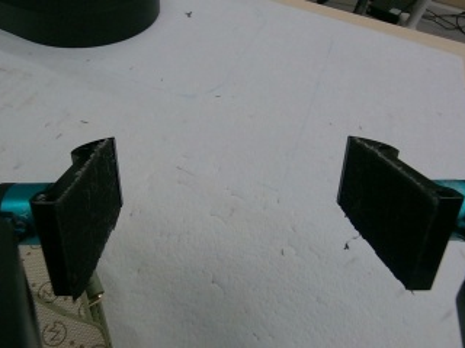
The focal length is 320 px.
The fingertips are 6.7 centimeters off the table.
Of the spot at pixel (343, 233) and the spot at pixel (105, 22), the spot at pixel (343, 233) is lower.
